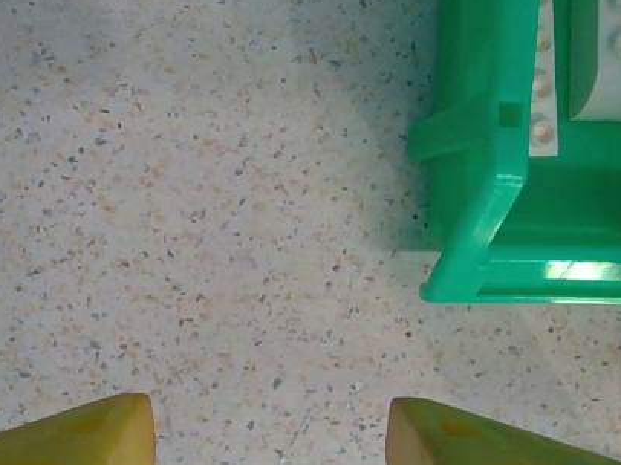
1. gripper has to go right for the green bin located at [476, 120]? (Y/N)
Y.
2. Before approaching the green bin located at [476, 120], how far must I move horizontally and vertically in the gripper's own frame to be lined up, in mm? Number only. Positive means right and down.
[56, -21]
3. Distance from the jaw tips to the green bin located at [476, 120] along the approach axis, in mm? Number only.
89
